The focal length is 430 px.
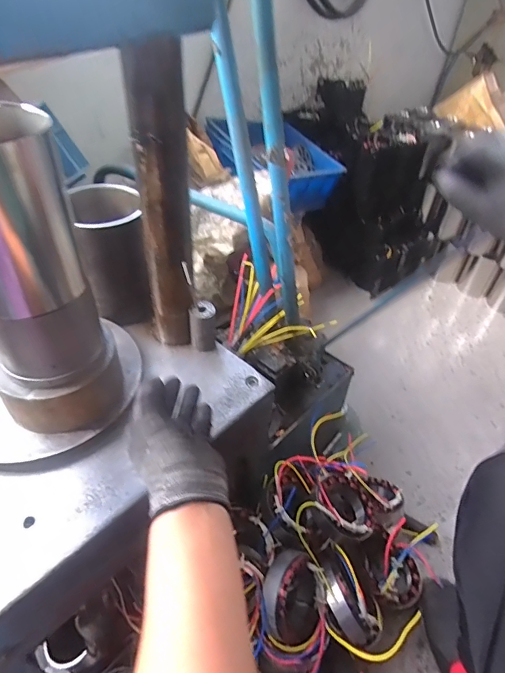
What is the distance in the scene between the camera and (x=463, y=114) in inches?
63.91

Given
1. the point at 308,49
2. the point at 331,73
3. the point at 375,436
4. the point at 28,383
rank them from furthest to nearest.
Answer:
the point at 331,73
the point at 308,49
the point at 375,436
the point at 28,383

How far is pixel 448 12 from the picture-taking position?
7.226ft

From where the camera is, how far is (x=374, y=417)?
1.107 m

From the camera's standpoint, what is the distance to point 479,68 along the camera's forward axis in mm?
2091

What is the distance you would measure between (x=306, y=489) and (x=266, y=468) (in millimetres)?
89

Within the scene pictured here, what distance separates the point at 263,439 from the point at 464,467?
60.2cm

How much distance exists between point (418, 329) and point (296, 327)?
0.799m

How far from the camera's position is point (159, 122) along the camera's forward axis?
460mm

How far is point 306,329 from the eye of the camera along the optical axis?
74.6cm

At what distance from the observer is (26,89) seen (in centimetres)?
70.9

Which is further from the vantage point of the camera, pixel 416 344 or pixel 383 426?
pixel 416 344

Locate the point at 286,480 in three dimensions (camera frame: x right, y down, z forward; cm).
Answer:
(6.0, 25.8, 76.3)

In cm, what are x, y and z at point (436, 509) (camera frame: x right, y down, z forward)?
(41.1, 38.6, 95.1)

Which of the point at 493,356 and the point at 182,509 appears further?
the point at 493,356

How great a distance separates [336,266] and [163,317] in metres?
1.024

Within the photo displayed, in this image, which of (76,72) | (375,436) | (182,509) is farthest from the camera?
(375,436)

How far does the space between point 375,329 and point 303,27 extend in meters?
0.993

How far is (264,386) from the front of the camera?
0.622 metres

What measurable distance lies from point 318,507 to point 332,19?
1.546 metres

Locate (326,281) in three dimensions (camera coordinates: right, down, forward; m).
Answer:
(0.263, -0.195, 1.513)

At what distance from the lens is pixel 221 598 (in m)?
0.322

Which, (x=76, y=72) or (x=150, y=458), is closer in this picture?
(x=150, y=458)
